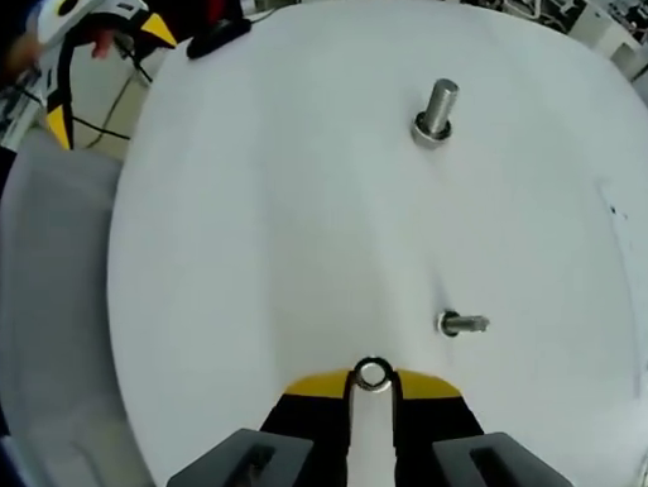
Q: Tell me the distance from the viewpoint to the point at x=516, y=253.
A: Maybe 184 mm.
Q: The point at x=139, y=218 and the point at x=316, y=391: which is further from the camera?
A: It would be the point at x=139, y=218.
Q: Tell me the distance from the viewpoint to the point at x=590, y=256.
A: Around 171 mm.
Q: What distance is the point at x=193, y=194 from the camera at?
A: 230 mm.
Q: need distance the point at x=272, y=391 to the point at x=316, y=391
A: ~115 mm
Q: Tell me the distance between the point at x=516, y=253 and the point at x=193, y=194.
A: It's about 293 mm.
